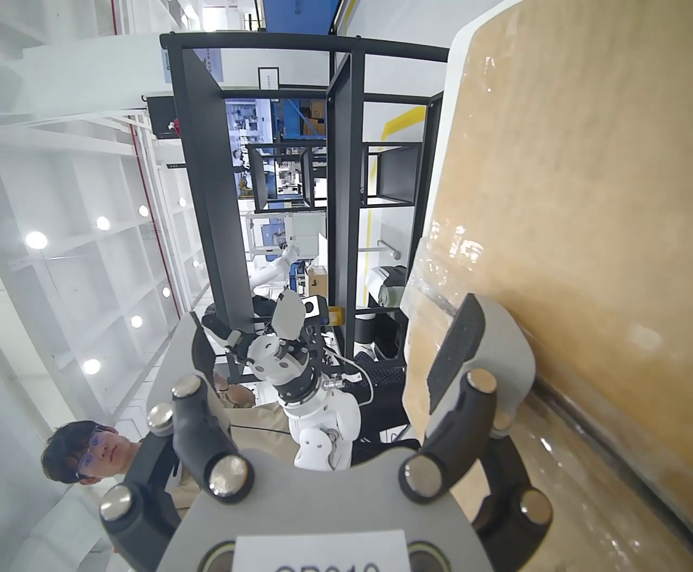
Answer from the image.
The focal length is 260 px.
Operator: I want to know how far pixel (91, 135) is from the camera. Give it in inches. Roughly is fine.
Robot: 129
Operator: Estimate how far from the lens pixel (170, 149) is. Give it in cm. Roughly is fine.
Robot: 403
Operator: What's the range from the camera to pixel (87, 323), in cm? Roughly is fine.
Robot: 330
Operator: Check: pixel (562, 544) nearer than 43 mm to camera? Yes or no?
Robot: no
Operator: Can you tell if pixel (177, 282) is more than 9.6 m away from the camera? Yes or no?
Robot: no
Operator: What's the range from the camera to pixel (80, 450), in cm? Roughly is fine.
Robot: 78
